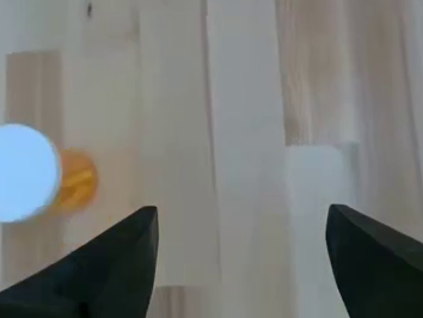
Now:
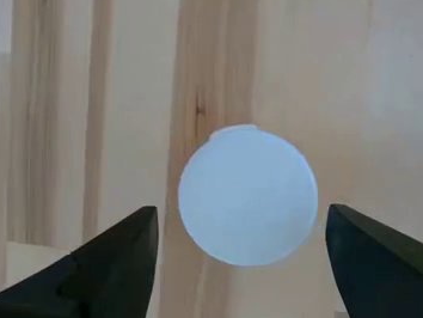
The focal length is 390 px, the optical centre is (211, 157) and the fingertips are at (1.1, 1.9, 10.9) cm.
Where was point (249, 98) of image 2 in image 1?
[61, 132]
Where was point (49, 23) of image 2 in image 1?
out of view
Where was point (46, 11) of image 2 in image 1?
out of view
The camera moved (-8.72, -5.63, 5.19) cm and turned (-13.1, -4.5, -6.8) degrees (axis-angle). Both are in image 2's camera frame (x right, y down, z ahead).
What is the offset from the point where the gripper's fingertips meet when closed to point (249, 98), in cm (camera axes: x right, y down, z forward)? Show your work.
Same point in image 1: (61, 132)
Lens distortion: small
Without the rotation = (61, 132) rotated by (13.1, 4.5, 6.8) degrees = (99, 25)
Disparity in x = 99 - 249 = -150 px
Pixels from centre = 99 - 211 = -112 px
Depth = (focal length × move right - pixels from centre × move ahead) / disparity = (390 × (-8.72) - (-112) × 5.19) / (-150) = (-3400.8 - (-581.28)) / (-150) = -2819.52 / (-150) = 18.8 cm
Right of the camera = (x - centre x) × depth / focal length = (249 - 211) × 18.8 / 390 = 1.8 cm
Down from the camera = (y - centre y) × depth / focal length = (98 - 157) × 18.8 / 390 = -2.8 cm
Offset = (right, down, depth) - fingertips = (1.8, -2.8, 18.8) - (1.1, 1.9, 10.9) = (0.7, -4.7, 7.9) cm
Is that point where the fingertips would close? no
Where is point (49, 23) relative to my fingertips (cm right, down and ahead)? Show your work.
Same point in image 1: out of view, so can't triangulate
Depth ≈ 19.5 cm
Right of the camera = (x - centre x) × depth / focal length = (49 - 211) × 19.5 / 390 = -8.1 cm
Down from the camera = (y - centre y) × depth / focal length = (23 - 157) × 19.5 / 390 = -6.7 cm
Offset = (right, down, depth) - fingertips = (-8.1, -6.7, 19.5) - (1.1, 1.9, 10.9) = (-9.2, -8.6, 8.6) cm
Is that point where the fingertips would close? no
